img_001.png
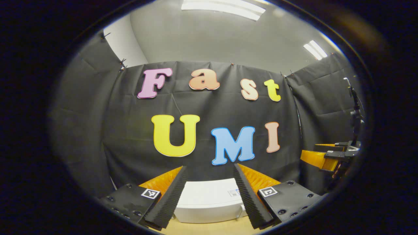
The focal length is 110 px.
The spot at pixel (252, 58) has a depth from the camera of 192 cm.
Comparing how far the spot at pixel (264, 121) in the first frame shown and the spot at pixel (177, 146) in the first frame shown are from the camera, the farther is the spot at pixel (264, 121) in the first frame shown.
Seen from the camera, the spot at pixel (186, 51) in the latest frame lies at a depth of 185 cm.
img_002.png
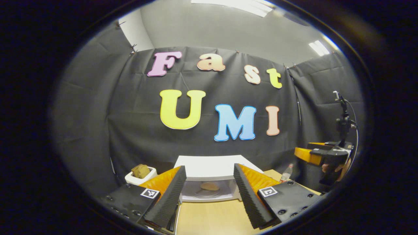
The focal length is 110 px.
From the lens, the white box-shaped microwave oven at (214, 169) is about 45 cm away.
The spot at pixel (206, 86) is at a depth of 82 cm.
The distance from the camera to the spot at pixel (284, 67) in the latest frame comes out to 102 cm.
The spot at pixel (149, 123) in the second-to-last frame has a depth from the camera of 69 cm.
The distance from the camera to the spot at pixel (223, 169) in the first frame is 71 cm.
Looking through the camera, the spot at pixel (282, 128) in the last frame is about 89 cm away.
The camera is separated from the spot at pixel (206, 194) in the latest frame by 48 cm.
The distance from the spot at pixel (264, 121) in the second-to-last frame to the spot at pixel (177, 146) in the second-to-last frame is 78 cm.
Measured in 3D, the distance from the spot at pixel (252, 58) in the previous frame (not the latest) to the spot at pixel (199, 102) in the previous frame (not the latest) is 218 cm.
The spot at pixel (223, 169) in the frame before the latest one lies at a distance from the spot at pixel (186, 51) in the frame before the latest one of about 256 cm.
